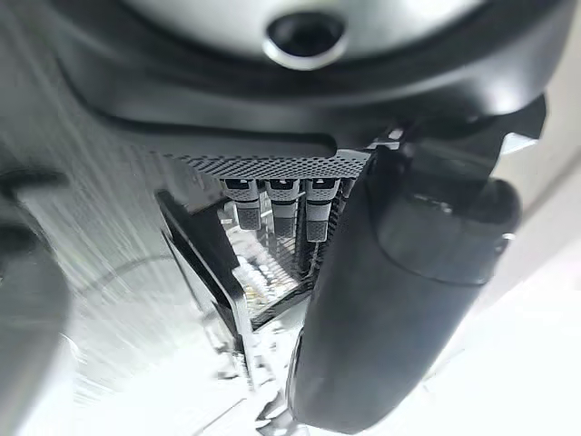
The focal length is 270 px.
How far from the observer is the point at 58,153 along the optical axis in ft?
1.890

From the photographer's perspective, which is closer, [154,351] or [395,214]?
[395,214]

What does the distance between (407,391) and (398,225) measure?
0.053 metres

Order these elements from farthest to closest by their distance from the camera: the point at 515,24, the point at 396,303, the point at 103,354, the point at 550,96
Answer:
the point at 103,354, the point at 550,96, the point at 396,303, the point at 515,24

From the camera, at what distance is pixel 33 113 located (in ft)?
1.670

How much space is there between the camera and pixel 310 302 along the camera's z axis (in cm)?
8.6

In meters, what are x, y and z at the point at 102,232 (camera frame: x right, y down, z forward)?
(-0.563, 0.007, 0.765)

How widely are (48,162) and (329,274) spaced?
756 mm

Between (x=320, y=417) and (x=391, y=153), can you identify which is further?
(x=320, y=417)

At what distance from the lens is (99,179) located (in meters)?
0.668

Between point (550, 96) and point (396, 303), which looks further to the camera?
point (550, 96)

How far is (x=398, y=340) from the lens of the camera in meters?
0.070

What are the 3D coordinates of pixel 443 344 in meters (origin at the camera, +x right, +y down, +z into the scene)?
(0.036, 0.030, 0.071)

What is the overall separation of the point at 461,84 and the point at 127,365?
1633mm

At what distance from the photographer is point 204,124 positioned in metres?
0.060

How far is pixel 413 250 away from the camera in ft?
0.197

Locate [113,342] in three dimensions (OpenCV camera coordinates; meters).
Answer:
(-0.767, 0.456, 1.107)

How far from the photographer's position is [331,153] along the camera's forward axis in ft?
0.222

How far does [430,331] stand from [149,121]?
80 millimetres

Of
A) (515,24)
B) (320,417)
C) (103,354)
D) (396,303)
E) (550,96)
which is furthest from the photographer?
(103,354)

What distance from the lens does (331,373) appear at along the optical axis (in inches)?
3.17

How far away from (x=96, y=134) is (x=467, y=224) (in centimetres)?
76.5

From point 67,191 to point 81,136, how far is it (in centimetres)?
14.0
